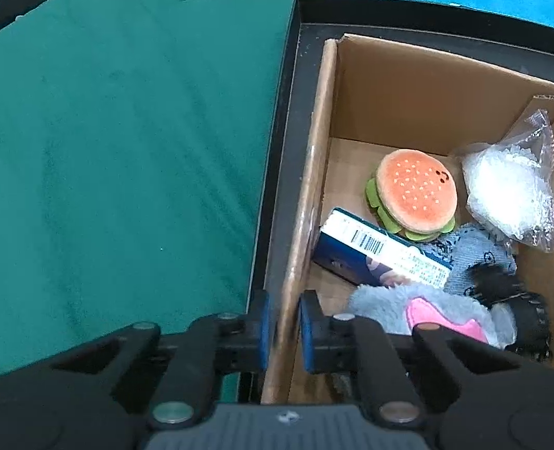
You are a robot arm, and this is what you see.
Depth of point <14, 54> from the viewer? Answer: 0.368 metres
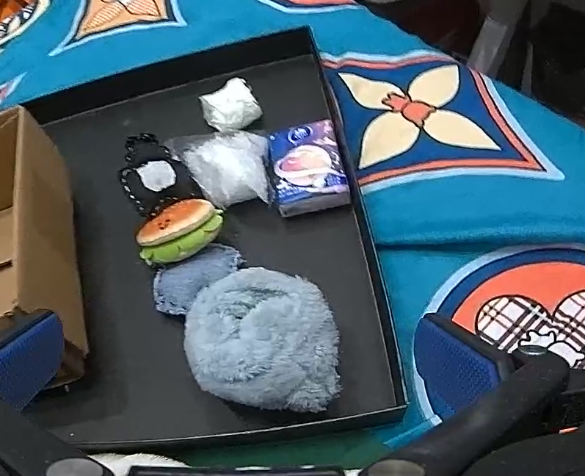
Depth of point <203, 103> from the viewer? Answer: 0.463 metres
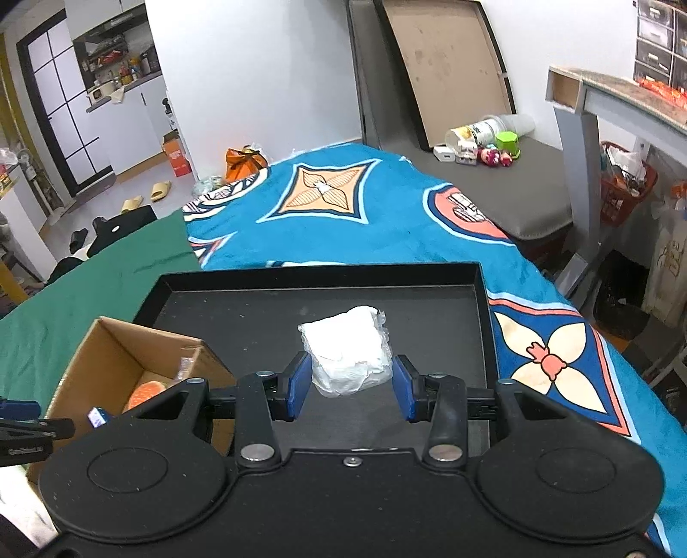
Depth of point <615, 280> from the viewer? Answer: 0.536 metres
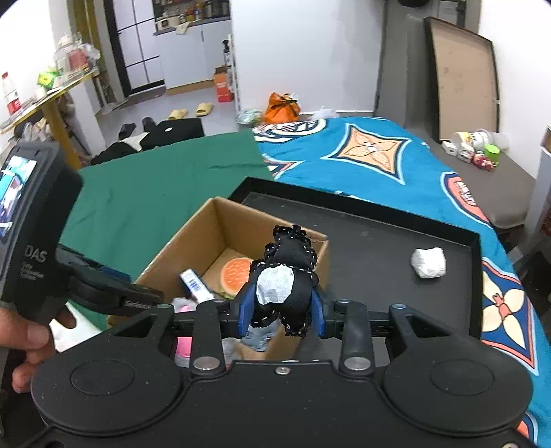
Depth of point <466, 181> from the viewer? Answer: 0.523 metres
